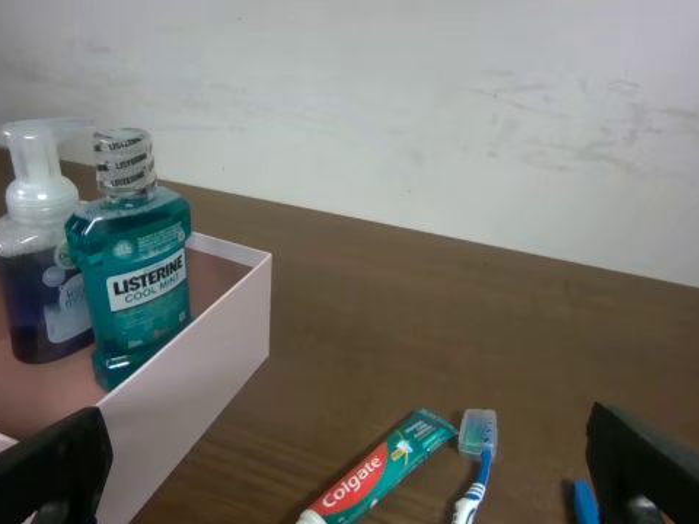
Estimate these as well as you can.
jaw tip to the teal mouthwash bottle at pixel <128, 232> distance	224 millimeters.
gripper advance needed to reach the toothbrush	163 millimeters.
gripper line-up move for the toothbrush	92 millimeters to the right and 163 millimeters down.
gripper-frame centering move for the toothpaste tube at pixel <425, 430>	58 millimeters to the right and 160 millimeters down.
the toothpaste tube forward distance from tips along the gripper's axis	165 millimeters.
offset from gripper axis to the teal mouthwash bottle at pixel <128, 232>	123 millimeters to the left and 29 millimeters down.
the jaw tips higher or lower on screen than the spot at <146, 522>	Higher.
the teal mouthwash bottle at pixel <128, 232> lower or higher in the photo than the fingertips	Higher.
